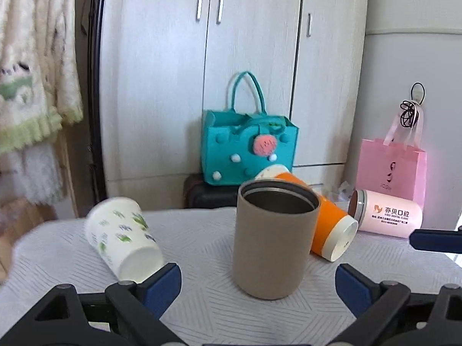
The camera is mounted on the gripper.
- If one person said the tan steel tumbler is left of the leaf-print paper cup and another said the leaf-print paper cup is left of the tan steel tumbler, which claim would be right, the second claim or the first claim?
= the second claim
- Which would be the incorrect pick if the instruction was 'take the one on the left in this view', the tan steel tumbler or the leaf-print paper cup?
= the tan steel tumbler
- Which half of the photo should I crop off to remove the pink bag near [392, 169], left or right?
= right
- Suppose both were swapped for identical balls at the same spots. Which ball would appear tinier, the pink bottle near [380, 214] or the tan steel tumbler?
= the pink bottle
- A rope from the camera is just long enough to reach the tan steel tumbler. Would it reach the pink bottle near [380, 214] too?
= no
